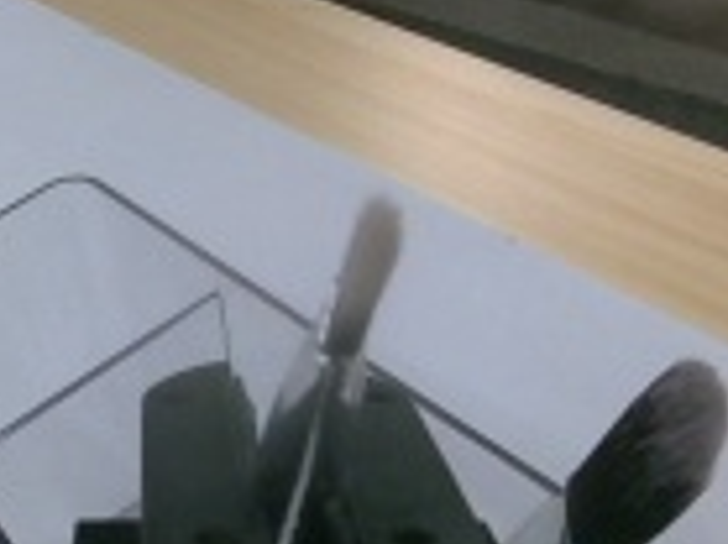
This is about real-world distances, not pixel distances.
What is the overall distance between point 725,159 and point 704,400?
29.9 cm

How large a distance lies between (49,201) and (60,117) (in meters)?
0.211

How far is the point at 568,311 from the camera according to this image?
330 millimetres

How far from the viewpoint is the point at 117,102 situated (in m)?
0.419

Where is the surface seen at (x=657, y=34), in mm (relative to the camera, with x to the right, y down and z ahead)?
(391, -322, 1698)

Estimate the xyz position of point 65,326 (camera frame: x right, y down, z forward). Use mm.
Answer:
(-61, 11, 227)

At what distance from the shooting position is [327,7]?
1.664 feet

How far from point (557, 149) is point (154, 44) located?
0.588 feet

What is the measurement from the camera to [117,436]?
0.652ft

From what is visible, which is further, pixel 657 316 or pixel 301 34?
pixel 301 34

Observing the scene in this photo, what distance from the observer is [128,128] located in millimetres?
405

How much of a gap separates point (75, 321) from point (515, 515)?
0.106 m

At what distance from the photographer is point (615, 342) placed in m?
0.321

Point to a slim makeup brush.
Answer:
(353, 321)

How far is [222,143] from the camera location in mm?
396

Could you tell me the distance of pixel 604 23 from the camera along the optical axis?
1.730m
